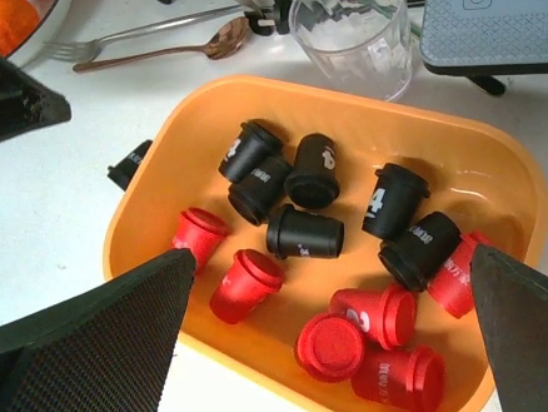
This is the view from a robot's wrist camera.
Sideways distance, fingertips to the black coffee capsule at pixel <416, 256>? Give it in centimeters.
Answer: right: 5.2
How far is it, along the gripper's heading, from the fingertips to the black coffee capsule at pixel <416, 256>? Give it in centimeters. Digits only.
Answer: 7.1
